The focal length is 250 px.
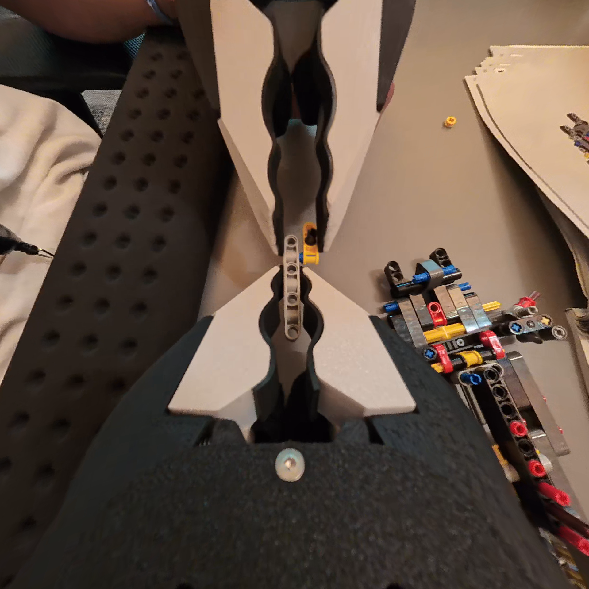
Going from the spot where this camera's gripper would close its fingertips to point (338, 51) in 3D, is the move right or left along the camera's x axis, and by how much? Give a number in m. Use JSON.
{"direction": "right", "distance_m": 0.019}

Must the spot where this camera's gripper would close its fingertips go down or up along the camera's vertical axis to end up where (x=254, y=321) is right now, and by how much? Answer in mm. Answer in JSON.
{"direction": "down", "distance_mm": 25}

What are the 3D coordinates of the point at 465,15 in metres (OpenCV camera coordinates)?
(0.170, -0.278, 0.246)

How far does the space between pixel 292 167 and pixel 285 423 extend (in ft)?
0.608

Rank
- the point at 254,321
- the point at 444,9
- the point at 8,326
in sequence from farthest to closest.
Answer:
the point at 444,9 > the point at 8,326 > the point at 254,321

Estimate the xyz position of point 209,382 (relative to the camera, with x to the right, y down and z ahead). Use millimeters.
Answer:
(-24, 25, 70)

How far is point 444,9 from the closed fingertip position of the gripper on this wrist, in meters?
0.327

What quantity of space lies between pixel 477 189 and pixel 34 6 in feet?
1.323

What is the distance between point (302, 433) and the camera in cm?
14.4

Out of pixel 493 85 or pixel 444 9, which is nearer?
pixel 493 85

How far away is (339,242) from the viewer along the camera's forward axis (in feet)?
0.589

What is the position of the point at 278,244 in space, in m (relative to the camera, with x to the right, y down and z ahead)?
(-0.008, -0.026, 0.128)

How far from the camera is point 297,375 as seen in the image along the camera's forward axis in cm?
15.4

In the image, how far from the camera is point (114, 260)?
0.155 m

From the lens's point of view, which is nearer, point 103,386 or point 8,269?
point 103,386

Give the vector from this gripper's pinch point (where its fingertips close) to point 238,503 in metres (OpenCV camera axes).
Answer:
(-0.009, 0.053, -0.108)

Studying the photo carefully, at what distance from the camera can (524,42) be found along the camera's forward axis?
0.233 m

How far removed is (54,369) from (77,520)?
130 millimetres

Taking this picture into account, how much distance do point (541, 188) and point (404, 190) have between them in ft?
0.279

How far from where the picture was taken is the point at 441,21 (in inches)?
9.62

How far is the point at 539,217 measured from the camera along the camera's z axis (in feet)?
0.597

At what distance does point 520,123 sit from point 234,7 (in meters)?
0.237

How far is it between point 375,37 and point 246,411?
14.7 cm

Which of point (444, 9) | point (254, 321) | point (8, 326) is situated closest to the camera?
point (254, 321)

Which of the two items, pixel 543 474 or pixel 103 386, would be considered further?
pixel 103 386

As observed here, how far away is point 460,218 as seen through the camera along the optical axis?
0.601 feet

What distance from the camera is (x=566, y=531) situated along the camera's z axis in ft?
0.329
